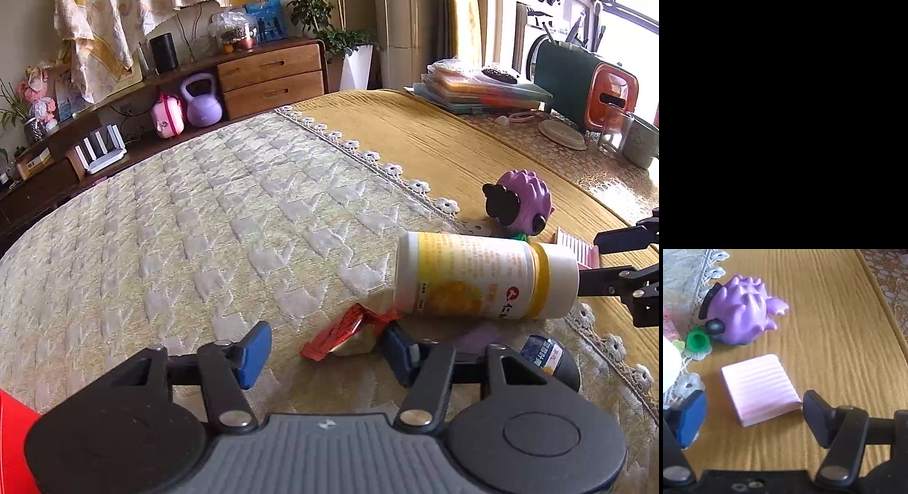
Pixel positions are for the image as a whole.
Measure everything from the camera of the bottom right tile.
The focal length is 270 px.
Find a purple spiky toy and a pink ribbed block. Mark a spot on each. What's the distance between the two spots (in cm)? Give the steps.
Purple spiky toy: at (744, 314), depth ≈ 17.7 cm
Pink ribbed block: at (761, 388), depth ≈ 16.9 cm
Offset in the image plane ≈ 4.9 cm
Depth offset = 17.7 - 16.9 = 0.8 cm
Distance = √(offset in the image plane² + depth offset²) = √(4.9² + 0.8²) = 5.0 cm
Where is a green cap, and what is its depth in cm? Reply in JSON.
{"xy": [698, 340], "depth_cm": 19.7}
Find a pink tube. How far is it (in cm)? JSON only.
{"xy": [663, 320], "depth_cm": 20.7}
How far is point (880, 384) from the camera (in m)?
0.18
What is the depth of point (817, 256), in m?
0.31
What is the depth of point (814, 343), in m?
0.21
